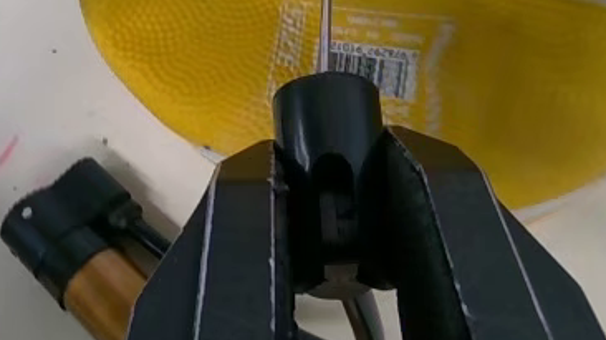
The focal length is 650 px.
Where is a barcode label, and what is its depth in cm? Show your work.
Location: (389, 68)
Edges: (330, 66), (416, 76)
Span in the image = √((416 - 330)² + (76 - 66)²) = 87 px
Actual span ≈ 2.3 cm
Distance = focal length · actual span / span in the image = 650 · 2.3 / 87 = 17.2 cm
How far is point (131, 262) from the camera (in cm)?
24.6
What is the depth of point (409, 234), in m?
0.081
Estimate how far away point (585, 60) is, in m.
0.134
